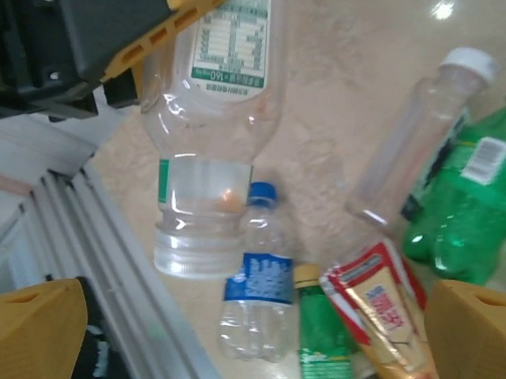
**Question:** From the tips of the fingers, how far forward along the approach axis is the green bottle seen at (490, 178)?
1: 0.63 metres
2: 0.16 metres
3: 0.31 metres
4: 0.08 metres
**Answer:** 2

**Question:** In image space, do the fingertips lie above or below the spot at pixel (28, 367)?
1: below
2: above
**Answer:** 2

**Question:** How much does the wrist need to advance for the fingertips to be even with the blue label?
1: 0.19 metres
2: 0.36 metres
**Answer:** 1

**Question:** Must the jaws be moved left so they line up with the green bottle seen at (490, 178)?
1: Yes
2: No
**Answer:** 2

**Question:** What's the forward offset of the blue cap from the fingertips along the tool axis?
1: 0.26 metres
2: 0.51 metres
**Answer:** 1

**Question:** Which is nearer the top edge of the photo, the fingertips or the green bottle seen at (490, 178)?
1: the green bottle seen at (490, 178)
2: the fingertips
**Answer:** 1

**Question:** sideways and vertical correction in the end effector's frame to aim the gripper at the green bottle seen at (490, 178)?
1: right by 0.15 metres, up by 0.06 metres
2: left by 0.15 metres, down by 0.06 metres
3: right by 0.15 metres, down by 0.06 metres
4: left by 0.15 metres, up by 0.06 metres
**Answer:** 3

